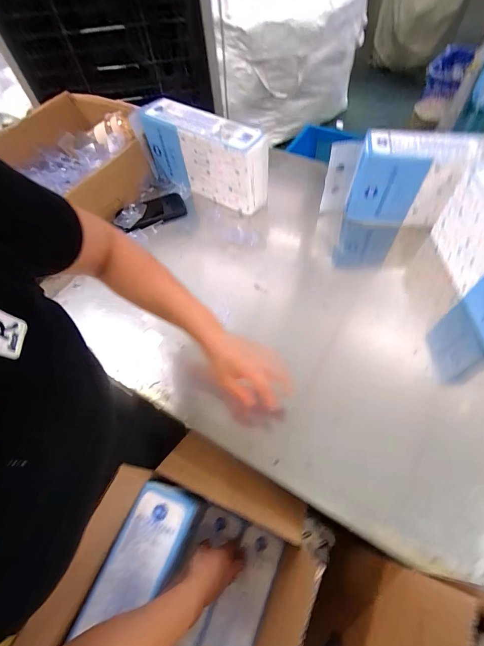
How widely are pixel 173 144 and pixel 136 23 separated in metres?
0.480

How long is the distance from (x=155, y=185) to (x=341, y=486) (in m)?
0.840

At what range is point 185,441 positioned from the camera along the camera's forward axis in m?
0.521

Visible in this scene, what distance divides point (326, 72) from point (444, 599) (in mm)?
2434

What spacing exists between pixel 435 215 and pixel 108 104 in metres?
0.910

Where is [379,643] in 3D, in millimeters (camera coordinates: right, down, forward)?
(180, 420, 351)

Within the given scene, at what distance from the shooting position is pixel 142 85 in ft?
3.310

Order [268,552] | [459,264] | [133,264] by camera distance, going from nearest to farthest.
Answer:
[133,264] → [268,552] → [459,264]

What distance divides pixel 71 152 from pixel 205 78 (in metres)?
0.469

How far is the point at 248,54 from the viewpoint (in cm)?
172.1

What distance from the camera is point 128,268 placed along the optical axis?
1.248ft

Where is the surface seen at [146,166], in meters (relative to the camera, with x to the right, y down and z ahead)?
(-0.254, -0.413, 0.822)

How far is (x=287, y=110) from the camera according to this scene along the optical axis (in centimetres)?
194.5

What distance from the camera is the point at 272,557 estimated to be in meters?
0.525

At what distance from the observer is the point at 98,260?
37.9cm

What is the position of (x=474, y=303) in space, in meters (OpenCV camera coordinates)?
(0.449, -0.034, 0.554)

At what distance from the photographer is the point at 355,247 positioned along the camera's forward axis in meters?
0.770

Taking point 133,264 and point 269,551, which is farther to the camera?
point 269,551

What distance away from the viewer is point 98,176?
913 mm

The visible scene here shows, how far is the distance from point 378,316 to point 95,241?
70.6 cm

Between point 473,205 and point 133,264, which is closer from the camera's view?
point 133,264

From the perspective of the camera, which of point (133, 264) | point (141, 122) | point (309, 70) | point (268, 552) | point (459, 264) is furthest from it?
point (309, 70)

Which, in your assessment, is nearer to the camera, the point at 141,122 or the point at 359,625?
the point at 359,625
